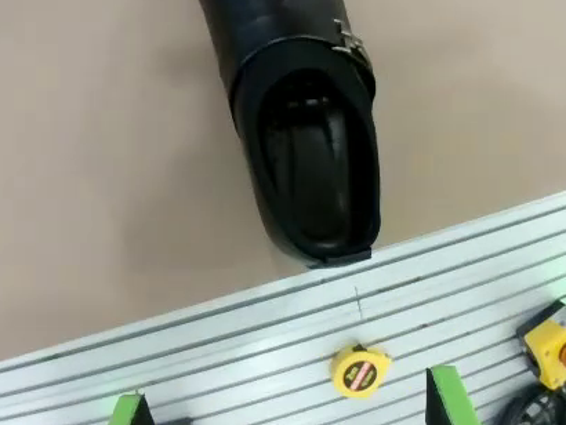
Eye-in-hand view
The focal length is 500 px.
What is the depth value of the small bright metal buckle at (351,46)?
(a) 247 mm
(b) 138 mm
a
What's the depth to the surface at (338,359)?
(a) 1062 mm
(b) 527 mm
b
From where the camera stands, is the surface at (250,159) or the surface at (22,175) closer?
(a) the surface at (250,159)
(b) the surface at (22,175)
a
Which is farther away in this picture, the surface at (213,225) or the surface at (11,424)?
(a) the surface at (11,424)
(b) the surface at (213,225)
a
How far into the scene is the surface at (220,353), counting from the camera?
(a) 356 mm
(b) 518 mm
b
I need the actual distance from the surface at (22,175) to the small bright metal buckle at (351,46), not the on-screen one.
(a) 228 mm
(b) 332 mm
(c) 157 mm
a
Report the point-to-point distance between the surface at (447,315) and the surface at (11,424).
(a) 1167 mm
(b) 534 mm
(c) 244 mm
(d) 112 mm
b
